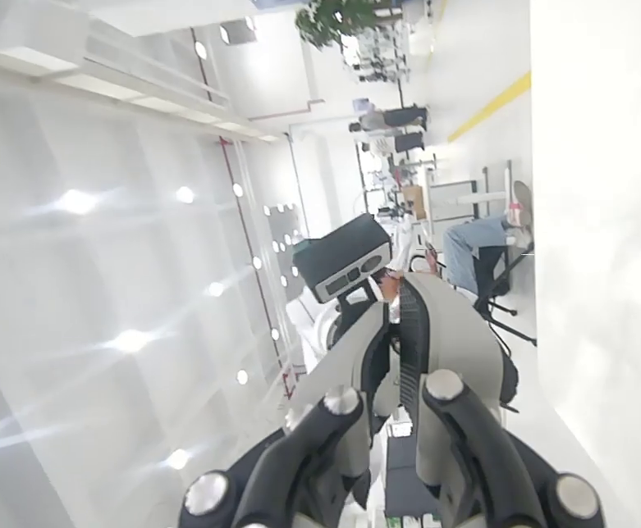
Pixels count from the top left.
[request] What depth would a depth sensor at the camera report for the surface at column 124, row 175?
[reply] 5.81 m
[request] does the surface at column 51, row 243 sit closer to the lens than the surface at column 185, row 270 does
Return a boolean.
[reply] true
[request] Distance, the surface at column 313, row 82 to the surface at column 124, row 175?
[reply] 3.42 m
